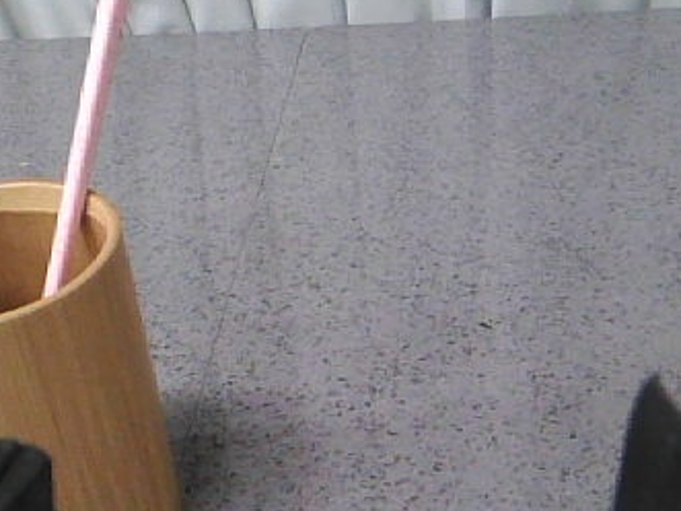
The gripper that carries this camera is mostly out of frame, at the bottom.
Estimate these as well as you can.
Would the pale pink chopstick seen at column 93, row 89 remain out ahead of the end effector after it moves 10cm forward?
Yes.
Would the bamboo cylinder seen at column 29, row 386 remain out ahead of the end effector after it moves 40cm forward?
No.
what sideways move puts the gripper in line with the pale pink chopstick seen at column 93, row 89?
Left by 0.073m.
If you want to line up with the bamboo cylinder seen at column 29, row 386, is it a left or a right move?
Left.
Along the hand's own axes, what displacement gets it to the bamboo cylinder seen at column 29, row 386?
Left by 0.084m, down by 0.074m, forward by 0.158m.
